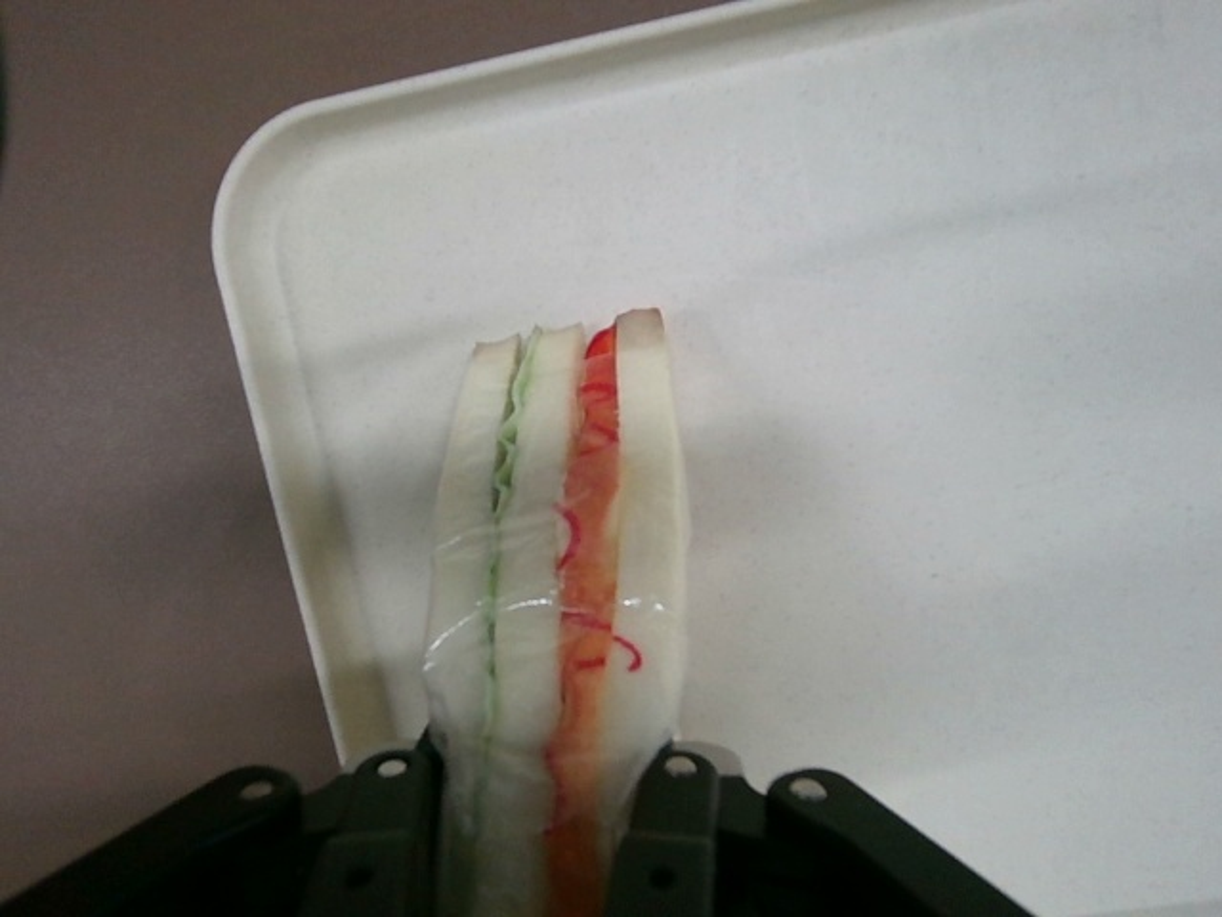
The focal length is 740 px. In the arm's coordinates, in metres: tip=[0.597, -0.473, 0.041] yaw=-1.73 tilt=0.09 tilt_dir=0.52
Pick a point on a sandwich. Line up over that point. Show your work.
Sandwich: at (560, 574)
Where the gripper would land: (561, 705)
Error right in the picture ≈ 0.005 m
Error up in the picture ≈ 0.038 m
Picture right, in the arm's axes = (cos(yaw), sin(yaw)) = (cos(-1.73), sin(-1.73)) = (-0.159, -0.987)
Picture up, in the arm's axes = (-sin(yaw), cos(yaw)) = (0.987, -0.159)
Move = error right * picture right + error up * picture up = 0.005 * (-0.159, -0.987) + 0.038 * (0.987, -0.159) = (0.037, -0.011) m
Target = tip + move = (0.597, -0.473) + (0.037, -0.011) = (0.634, -0.484) m
Length of the move = sqrt(0.037^2 + (-0.011)^2) = 0.039 m
Lined up before moving (within 0.02 m)? 0.039 >= 0.02, so no
